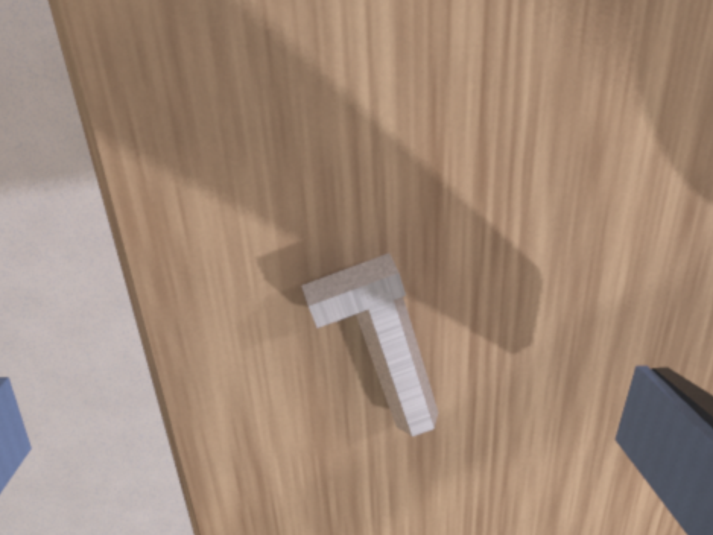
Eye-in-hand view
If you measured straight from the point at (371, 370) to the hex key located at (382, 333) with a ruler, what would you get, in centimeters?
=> 1.4 centimeters
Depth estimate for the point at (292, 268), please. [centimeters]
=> 8.9 centimeters
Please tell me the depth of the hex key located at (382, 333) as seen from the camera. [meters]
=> 0.089 meters
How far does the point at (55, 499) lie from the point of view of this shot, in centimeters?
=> 100.0 centimeters
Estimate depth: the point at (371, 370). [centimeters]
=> 10.0 centimeters
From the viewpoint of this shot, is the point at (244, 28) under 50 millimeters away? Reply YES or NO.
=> NO
